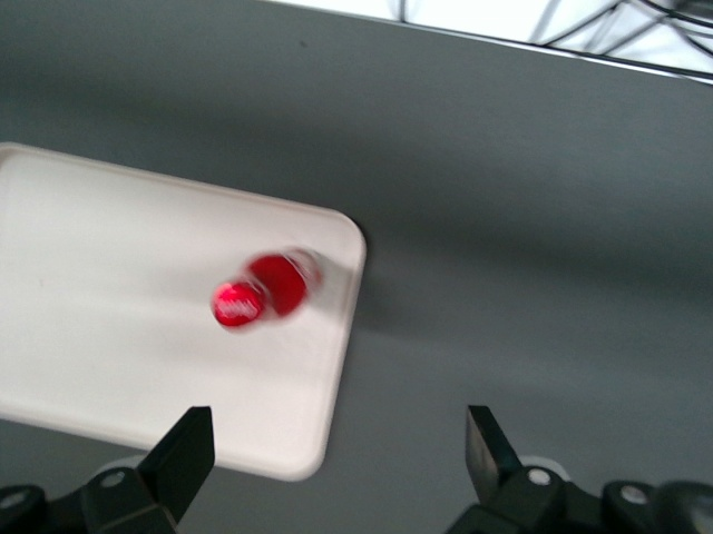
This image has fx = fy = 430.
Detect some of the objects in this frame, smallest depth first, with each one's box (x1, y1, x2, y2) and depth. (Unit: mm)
- red bottle: [212, 249, 322, 328]; 277 mm
- white tray: [0, 144, 365, 479]; 422 mm

